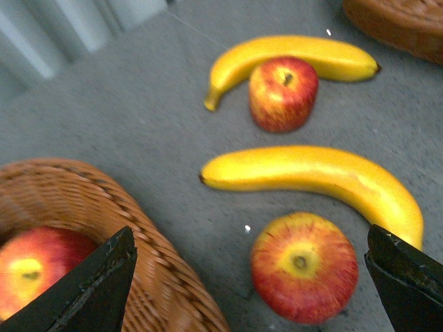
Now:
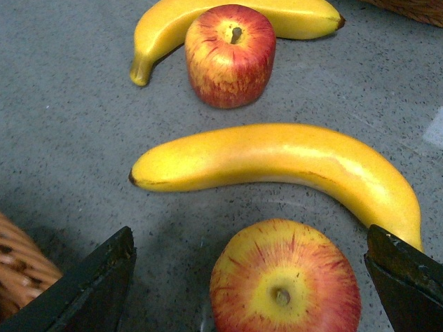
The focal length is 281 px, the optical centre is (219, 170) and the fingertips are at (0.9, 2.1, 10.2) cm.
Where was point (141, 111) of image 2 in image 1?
[210, 129]
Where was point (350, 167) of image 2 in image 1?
[367, 184]
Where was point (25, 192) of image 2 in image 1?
[123, 180]
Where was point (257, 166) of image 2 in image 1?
[294, 176]
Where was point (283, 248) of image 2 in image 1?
[305, 229]
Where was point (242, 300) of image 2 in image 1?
[272, 259]
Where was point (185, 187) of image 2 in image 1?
[238, 187]
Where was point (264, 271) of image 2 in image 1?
[289, 243]
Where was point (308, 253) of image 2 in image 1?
[322, 234]
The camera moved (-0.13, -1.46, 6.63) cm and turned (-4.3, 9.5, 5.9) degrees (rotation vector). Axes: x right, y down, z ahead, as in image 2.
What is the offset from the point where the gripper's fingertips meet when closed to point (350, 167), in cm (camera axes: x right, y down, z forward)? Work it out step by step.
Match in image 1: (367, 184)
Lens distortion: small
With the camera's turn undone = (367, 184) rotated by (4.3, -9.5, -5.9) degrees = (312, 151)
Disparity in x = 312 - 350 = -38 px
Pixels from centre = 312 - 219 = 93 px
Depth = (focal length * move right - pixels from centre * move ahead) / disparity = (281 * (-0.13) - 93 * 6.63) / (-38) = (-36.53 - 616.59) / (-38) = -653.12 / (-38) = 17.2 cm
Right of the camera = (x - centre x) * depth / focal length = (350 - 219) * 17.2 / 281 = 8.0 cm
Down from the camera = (y - centre y) * depth / focal length = (167 - 170) * 17.2 / 281 = -0.2 cm
From the fingertips = (right, down, depth) - fingertips = (8.0, -0.2, 17.2) - (0.9, 2.1, 10.2) = (7.1, -2.3, 7.0) cm
Between the fingers? no
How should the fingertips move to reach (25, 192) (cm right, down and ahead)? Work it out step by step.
Match in image 1: (123, 180)
Lens distortion: small
With the camera's turn undone = (123, 180) rotated by (4.3, -9.5, -5.9) degrees = (68, 172)
Disparity in x = 68 - 25 = 43 px
Pixels from centre = 68 - 219 = -151 px
Depth = (focal length * move right - pixels from centre * move ahead) / disparity = (281 * (-0.13) - (-151) * 6.63) / 43 = (-36.53 - (-1001.13)) / 43 = 964.6 / 43 = 22.4 cm
Right of the camera ≈ -15.7 cm
Down from the camera ≈ 1.8 cm
From the fingertips = (right, down, depth) - fingertips = (-15.7, 1.8, 22.4) - (0.9, 2.1, 10.2) = (-16.6, -0.3, 12.2) cm
Between the fingers? no
